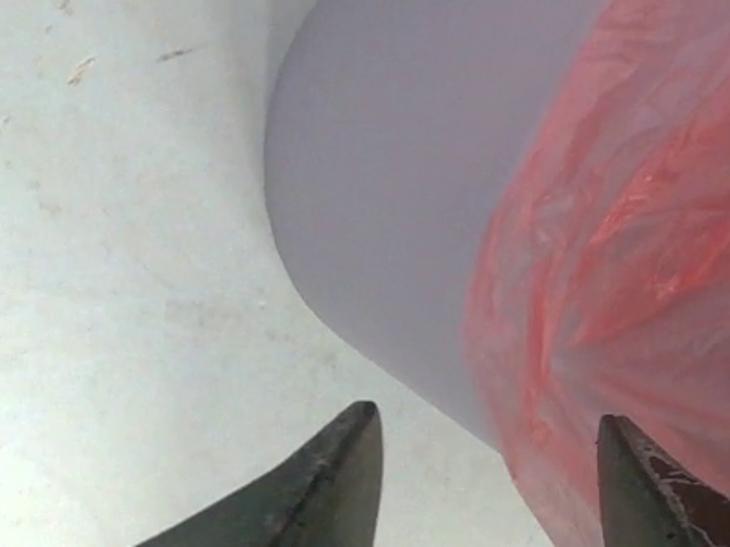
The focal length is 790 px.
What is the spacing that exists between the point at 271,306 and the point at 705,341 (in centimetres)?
22.0

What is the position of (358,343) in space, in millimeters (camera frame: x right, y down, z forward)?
(-1, 27, 305)

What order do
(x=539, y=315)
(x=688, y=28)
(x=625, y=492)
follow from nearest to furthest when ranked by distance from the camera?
(x=625, y=492) → (x=688, y=28) → (x=539, y=315)

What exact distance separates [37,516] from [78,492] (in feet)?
0.05

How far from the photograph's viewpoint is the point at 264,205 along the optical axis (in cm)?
31.9

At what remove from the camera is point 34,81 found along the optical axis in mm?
267

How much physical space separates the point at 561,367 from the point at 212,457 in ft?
0.68

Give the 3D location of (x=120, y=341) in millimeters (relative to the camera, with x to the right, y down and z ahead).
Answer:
(-86, 25, 301)

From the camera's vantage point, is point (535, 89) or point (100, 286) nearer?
point (535, 89)

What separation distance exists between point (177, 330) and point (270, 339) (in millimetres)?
39

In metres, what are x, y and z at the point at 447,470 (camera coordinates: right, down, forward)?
(0.044, 0.105, 0.413)

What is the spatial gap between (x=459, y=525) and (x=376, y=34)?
278mm

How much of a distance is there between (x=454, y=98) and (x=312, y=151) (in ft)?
0.23

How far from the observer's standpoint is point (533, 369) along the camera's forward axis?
174 millimetres

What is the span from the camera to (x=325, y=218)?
27.4 centimetres

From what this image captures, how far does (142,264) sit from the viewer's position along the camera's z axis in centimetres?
29.9

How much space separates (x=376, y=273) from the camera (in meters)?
0.25

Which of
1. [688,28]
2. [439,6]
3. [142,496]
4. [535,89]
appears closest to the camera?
[688,28]

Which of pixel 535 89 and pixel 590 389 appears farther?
pixel 535 89

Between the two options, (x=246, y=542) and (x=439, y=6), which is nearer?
(x=246, y=542)

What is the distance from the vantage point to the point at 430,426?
398 mm

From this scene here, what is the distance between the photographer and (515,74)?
20.2 cm

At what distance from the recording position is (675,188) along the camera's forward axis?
143 mm
